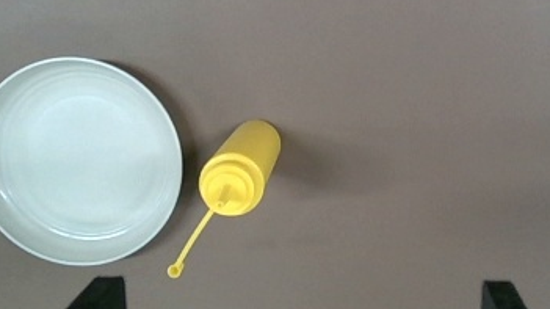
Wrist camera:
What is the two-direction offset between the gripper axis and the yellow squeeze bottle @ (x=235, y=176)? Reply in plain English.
The sideways and vertical offset from the gripper's axis to the yellow squeeze bottle @ (x=235, y=176) is 2.7 inches left and 1.8 inches down.

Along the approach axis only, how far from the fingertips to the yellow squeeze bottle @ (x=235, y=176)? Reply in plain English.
In the gripper's forward direction, the gap from the tips to the yellow squeeze bottle @ (x=235, y=176) measures 10.5 inches.

